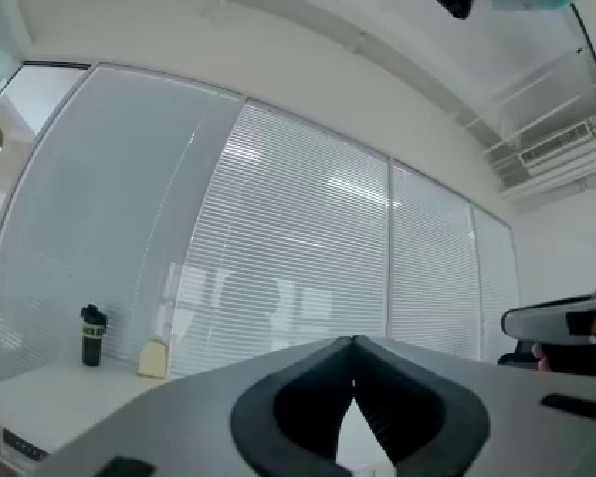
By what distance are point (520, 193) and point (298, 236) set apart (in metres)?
3.14

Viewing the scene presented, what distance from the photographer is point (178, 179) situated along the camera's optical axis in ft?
3.33

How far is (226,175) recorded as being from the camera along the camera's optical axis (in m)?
1.10

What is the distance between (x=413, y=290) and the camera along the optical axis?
49.87 inches

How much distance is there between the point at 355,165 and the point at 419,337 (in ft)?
4.13

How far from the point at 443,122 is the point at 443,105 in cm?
23.3

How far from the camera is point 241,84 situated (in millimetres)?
1263

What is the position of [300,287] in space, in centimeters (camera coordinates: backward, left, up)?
(-106.5, -0.6, -24.4)

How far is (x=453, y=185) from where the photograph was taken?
1.73m

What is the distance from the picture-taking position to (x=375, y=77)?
1771 mm

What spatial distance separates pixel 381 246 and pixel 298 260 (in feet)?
1.82

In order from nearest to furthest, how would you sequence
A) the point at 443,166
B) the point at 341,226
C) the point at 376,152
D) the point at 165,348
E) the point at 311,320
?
the point at 165,348
the point at 311,320
the point at 341,226
the point at 376,152
the point at 443,166

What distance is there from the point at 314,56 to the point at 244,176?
1396mm

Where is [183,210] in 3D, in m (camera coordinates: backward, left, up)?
(-0.990, 0.536, 0.126)

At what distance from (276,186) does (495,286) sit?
2.36 metres

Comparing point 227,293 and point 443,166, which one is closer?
point 227,293

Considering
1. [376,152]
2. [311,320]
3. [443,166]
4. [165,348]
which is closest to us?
[165,348]

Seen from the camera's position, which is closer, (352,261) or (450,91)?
(352,261)

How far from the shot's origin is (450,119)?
6.934 feet

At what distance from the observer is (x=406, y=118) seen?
68.79 inches

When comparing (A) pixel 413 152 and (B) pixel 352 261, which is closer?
(B) pixel 352 261

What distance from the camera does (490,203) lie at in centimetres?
194.2

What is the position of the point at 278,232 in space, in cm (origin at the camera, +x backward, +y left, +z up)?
(-110.9, 9.8, 3.2)
